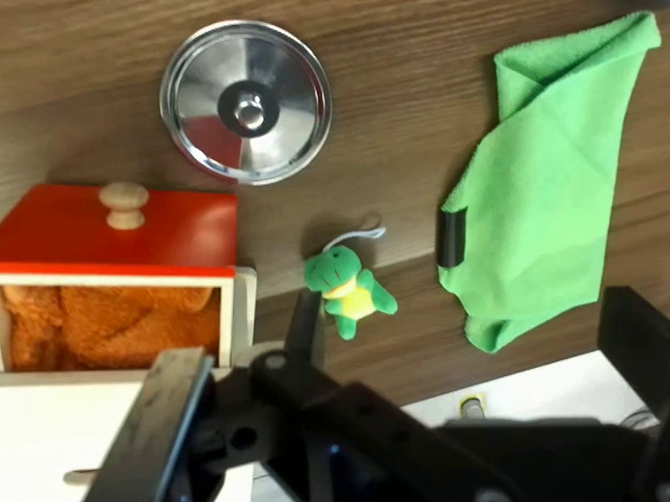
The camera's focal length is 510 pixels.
Q: Taking the shiny metal lid as the fixed target, in which direction, right or left, must the round wooden knob travel within the frame?
A: right
Q: Is a gripper opening of 70mm too small to fit around the shiny metal lid?
A: yes
Q: right or left: where does the fuzzy orange cloth at pixel (84, 328) have to go to get to the green doll?
A: right
Q: Relative to the round wooden knob, is the fuzzy orange cloth at pixel (84, 328) up or down in the image?
A: down
Q: To get the shiny metal lid onto the fuzzy orange cloth at pixel (84, 328), is the required image direction down or up?
A: down
